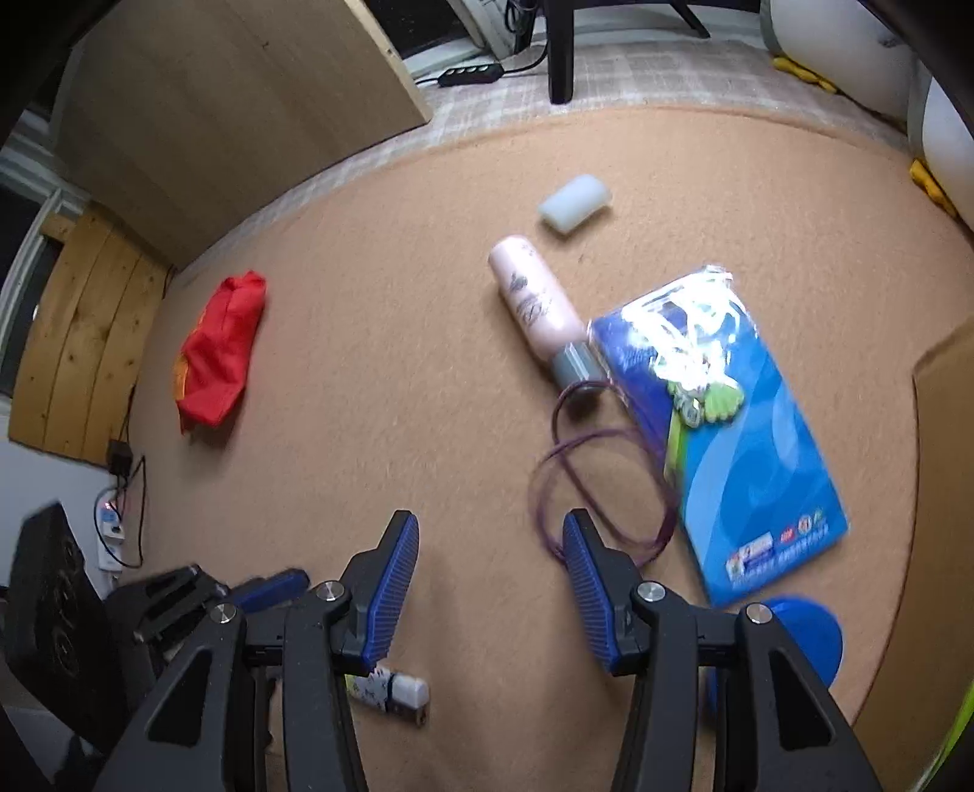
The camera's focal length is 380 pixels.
Query: Which is the more compact object in reality, the red pouch or the pink bottle?
Result: the pink bottle
Query: What depth direction, closer to the camera or farther from it, takes the red pouch to the pink bottle?
Result: closer
Query: Okay, so there's the blue packet. Is the red pouch closer to the camera than that, or farther?
Result: farther
Query: Going by the image alone, is the red pouch on the right or the left of the pink bottle?
Result: left
Query: Keeping the pink bottle where it is, which way must the blue packet be moved to reach it, right or left?
Result: left
